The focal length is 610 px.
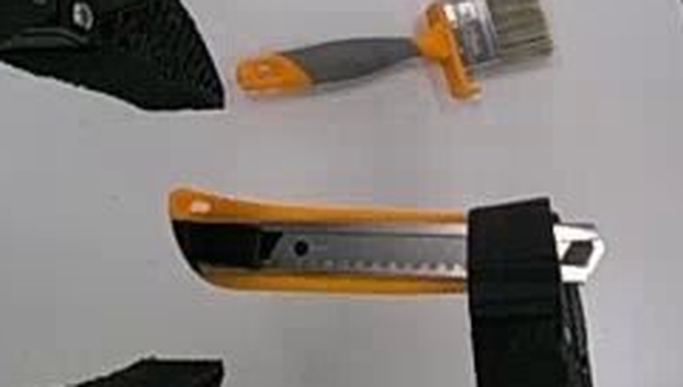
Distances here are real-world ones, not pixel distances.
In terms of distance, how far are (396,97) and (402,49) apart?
3.0 centimetres

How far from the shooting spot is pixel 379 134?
396 mm

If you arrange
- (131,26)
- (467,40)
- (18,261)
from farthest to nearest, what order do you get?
(467,40) → (18,261) → (131,26)

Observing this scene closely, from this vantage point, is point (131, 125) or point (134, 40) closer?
point (134, 40)

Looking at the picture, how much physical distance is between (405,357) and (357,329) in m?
0.038

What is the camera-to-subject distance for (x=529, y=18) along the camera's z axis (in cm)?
42.9

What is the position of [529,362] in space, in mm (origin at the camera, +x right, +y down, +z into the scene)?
(41, 37, 129)

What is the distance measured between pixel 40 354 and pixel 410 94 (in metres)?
0.258

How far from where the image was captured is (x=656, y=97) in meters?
0.482

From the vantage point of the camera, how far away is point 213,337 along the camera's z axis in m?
0.349

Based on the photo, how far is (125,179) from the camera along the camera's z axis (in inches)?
13.59

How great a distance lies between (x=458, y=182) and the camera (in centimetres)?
41.2

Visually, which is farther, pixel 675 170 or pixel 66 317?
pixel 675 170

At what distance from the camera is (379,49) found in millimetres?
388

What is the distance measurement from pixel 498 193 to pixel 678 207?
0.596 ft

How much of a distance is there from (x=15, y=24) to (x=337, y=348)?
0.281 meters

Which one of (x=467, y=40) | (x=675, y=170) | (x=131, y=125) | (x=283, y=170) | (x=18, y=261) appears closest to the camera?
(x=18, y=261)

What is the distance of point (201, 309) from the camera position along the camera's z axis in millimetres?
349

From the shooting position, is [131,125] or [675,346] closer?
[131,125]

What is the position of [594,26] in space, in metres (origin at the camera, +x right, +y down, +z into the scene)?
(0.199, -0.132, 0.468)

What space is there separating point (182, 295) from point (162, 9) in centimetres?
21.5

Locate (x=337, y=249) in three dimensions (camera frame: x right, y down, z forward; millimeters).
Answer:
(-1, 17, 185)

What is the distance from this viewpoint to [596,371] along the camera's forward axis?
0.432 m
